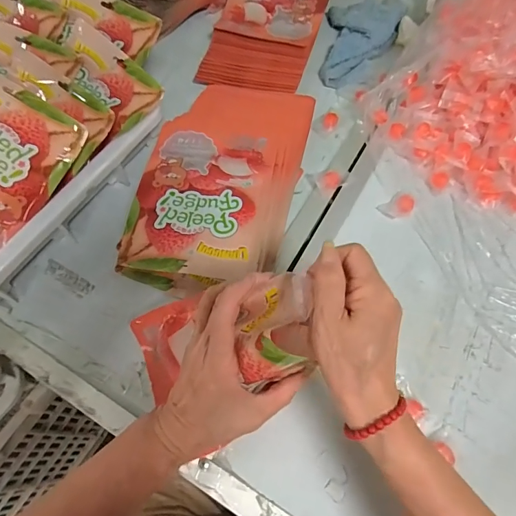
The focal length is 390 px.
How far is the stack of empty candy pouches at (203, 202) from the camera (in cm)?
49.7
